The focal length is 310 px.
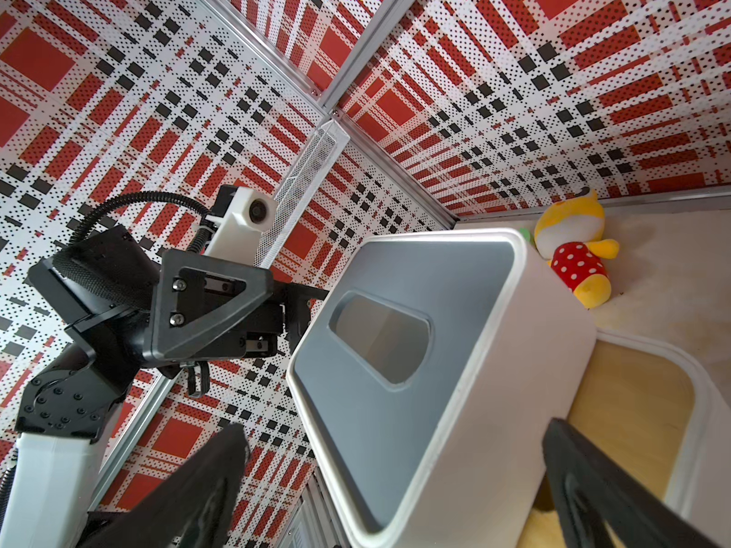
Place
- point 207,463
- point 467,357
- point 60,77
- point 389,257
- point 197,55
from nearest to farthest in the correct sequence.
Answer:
point 207,463 → point 467,357 → point 389,257 → point 60,77 → point 197,55

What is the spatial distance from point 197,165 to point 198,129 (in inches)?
2.67

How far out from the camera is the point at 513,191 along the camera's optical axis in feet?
2.21

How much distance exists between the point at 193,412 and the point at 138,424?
0.309 feet

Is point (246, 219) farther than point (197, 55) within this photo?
No

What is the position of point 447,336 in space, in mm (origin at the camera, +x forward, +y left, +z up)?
(121, -33, -23)

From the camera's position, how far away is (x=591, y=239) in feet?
1.45

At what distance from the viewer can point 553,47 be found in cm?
37.5

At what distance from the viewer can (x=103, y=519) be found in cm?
40.2

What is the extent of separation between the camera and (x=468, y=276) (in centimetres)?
12.9

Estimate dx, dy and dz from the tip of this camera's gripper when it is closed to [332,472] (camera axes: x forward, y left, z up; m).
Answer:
(0.039, 0.022, -0.030)

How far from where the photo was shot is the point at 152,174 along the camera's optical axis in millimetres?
638

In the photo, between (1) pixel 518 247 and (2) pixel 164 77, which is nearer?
(1) pixel 518 247

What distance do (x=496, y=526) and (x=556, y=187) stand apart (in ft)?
2.12

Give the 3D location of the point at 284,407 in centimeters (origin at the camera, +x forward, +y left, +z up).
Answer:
(78.4, 19.6, -30.8)

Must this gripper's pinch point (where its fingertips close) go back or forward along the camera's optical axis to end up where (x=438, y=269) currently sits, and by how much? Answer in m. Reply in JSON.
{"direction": "forward", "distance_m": 0.054}

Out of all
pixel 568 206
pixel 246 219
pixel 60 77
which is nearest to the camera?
pixel 246 219

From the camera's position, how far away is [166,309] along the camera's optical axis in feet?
0.66

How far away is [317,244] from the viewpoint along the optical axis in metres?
0.78

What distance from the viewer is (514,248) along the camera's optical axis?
0.11 m

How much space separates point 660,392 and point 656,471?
0.082 ft

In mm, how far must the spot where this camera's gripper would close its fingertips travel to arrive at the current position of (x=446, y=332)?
46

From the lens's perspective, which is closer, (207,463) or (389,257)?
(207,463)

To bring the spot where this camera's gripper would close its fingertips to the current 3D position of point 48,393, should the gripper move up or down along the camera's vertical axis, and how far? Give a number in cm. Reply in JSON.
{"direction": "down", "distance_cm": 4.3}

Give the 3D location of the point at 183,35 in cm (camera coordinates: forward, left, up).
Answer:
(63.7, 36.0, 44.6)

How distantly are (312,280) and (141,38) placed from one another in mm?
550

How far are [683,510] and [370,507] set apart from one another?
0.10 m
